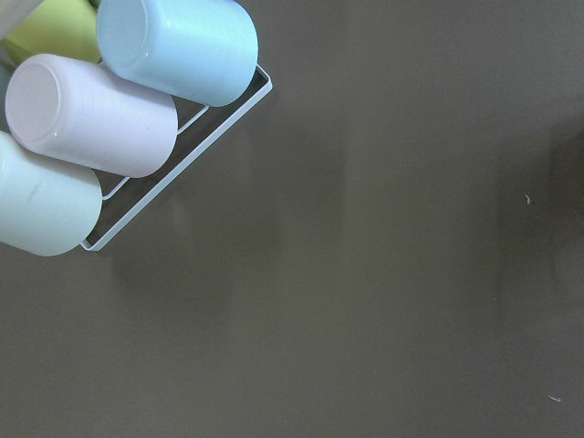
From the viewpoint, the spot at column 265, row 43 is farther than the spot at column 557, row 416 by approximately 6.7 cm.
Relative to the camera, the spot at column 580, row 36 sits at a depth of 37.9 cm.
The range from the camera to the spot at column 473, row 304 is 35.9 cm.
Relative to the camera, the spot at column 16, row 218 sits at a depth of 25.8 cm.
